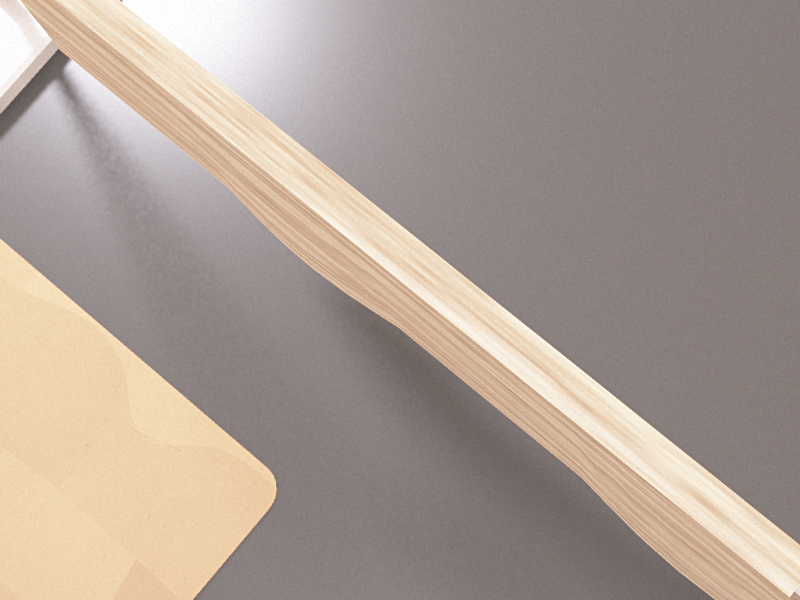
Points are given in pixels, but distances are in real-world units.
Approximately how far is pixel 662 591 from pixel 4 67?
33.2 centimetres

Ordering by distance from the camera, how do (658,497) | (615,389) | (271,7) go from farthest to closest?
(271,7), (615,389), (658,497)

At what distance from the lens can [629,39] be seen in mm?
787

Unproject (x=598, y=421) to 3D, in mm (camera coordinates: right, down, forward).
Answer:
(48, 29, 504)

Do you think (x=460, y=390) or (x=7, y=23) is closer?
(x=460, y=390)

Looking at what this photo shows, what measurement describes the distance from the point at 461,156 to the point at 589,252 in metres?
0.063

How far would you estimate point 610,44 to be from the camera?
788mm

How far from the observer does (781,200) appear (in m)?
0.756

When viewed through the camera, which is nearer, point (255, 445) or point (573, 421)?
point (573, 421)

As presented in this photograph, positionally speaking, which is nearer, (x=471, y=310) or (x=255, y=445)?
(x=471, y=310)

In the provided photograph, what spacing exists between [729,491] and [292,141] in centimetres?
14.6

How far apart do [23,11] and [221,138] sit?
297 mm

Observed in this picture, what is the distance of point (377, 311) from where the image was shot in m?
0.620

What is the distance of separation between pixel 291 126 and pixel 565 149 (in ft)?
0.355

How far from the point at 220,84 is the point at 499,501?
24.8cm

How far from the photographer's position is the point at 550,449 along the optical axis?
1.955ft

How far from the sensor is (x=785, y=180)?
29.83 inches

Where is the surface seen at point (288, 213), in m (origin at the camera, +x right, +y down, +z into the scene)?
(-0.031, -0.024, 0.576)

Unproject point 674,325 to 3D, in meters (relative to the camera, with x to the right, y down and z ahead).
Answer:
(0.099, 0.009, 0.752)

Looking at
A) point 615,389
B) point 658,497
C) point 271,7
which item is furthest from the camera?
point 271,7

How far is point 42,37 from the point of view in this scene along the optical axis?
0.828 m

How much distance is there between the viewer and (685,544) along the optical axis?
535 mm

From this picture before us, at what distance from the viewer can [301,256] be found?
2.067ft
